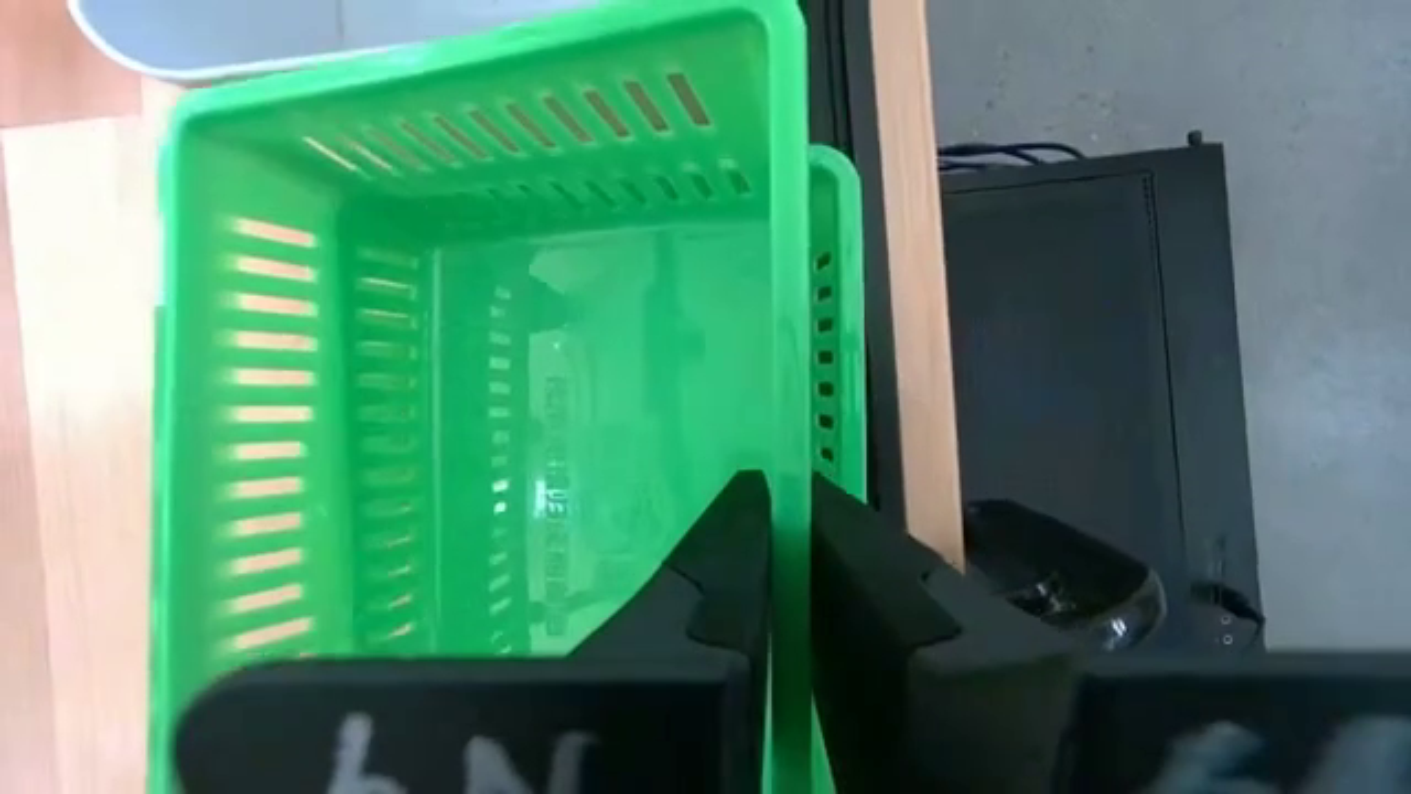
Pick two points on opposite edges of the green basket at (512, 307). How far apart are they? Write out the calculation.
Physical size ~ 13.0 cm
Edges: (160, 397), (861, 395)
Apparent size = sqrt((861 - 160)**2 + (397 - 395)**2) = 701 px
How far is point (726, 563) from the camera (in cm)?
7.5
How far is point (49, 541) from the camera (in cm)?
21.8
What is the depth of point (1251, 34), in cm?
89.8
